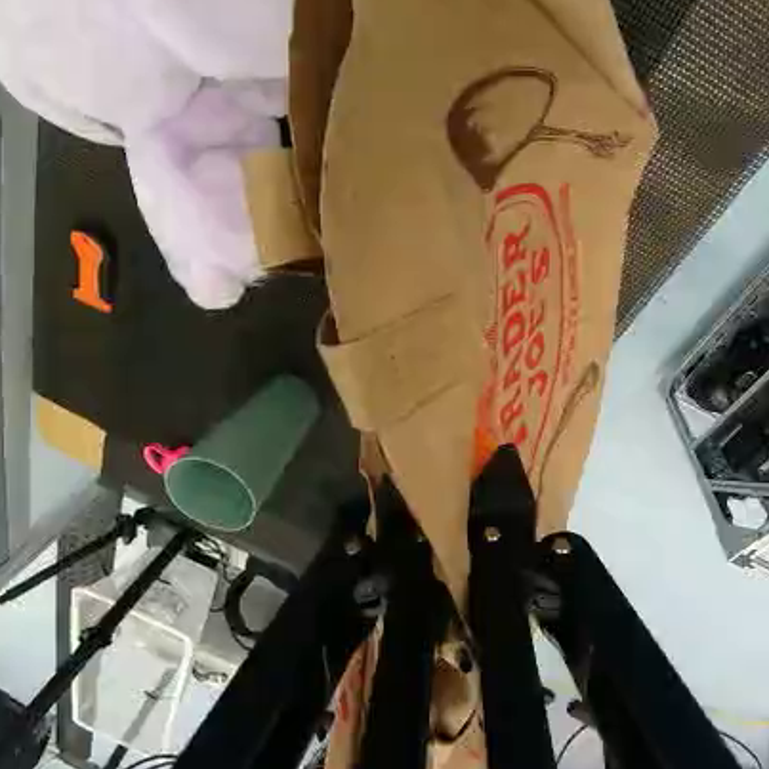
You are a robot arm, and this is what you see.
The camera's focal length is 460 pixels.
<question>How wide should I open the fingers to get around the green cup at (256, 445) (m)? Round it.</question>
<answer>I'd estimate 0.08 m.</answer>
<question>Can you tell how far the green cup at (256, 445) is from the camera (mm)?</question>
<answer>About 442 mm.</answer>
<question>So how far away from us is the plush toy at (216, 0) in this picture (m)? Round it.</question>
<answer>Roughly 0.25 m from the viewpoint.</answer>
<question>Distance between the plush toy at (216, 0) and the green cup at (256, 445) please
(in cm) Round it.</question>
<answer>About 35 cm apart.</answer>
